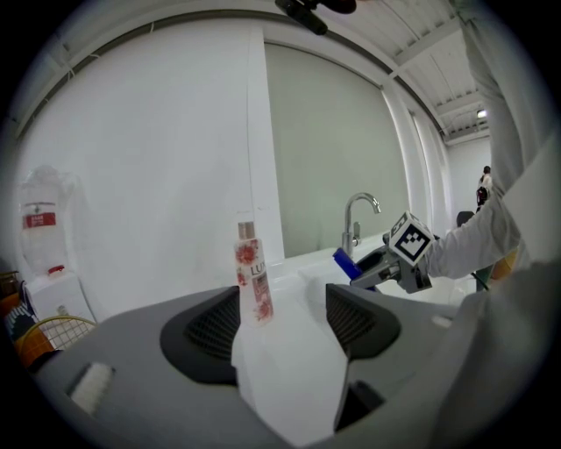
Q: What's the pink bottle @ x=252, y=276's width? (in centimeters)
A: 5.6 cm
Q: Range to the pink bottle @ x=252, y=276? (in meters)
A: 0.224 m
